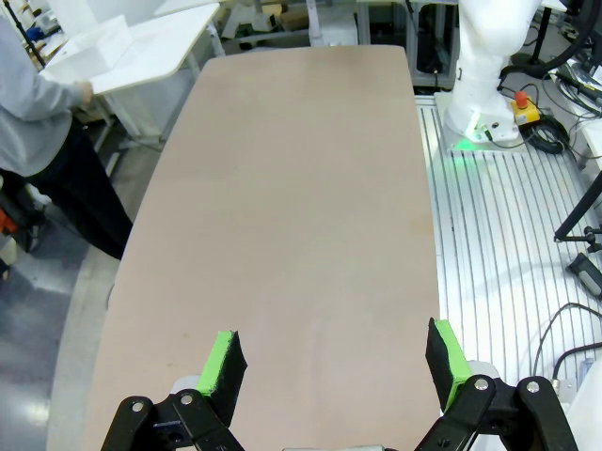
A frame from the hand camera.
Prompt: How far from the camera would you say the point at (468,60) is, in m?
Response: 0.673 m

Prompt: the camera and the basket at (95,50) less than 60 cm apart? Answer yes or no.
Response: No

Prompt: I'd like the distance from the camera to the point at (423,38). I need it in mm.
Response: 2198 mm

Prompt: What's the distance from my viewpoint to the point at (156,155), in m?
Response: 2.106 m

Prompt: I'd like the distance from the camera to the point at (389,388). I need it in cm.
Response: 45.5 cm

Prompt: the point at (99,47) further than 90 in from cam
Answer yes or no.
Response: No

